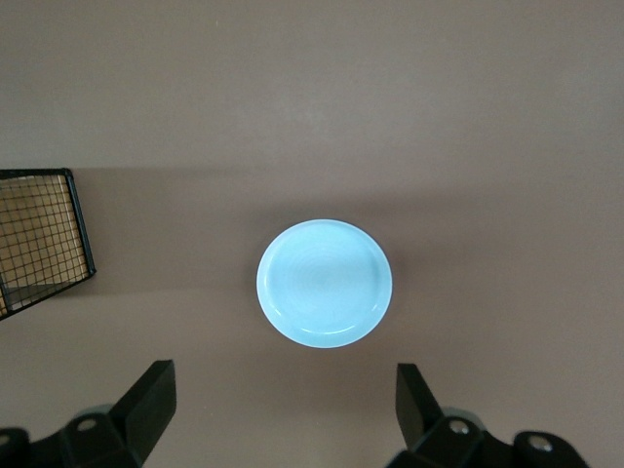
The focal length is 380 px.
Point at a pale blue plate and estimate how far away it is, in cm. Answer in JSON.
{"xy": [324, 283], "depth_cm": 53.4}
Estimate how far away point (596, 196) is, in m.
0.488
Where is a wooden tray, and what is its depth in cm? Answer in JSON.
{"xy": [40, 234], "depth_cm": 48.7}
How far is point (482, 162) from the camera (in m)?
0.487
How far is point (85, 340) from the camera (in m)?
0.574
